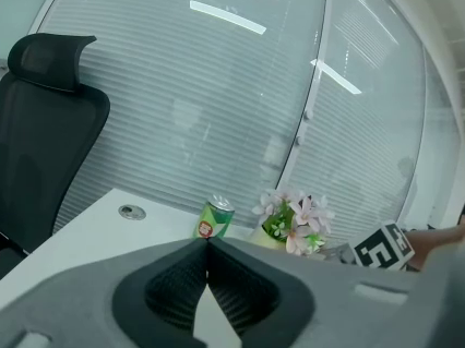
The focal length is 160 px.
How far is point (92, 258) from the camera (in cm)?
19.5
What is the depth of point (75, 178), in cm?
48.6
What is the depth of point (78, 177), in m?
0.487
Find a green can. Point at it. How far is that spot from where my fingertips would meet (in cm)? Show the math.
Where the fingertips would meet: pixel (220, 235), depth ≈ 11.0 cm
Green can: pixel (216, 214), depth ≈ 31.8 cm
Forward = object depth - fingertip depth = 31.8 - 11.0 = 20.8 cm
Right of the fingertips ≈ 0.7 cm
Down from the fingertips ≈ 5.5 cm
Straight-line distance = sqrt(forward^2 + right^2 + down^2) = sqrt(20.8^2 + 0.7^2 + 5.5^2) = 21.5 cm
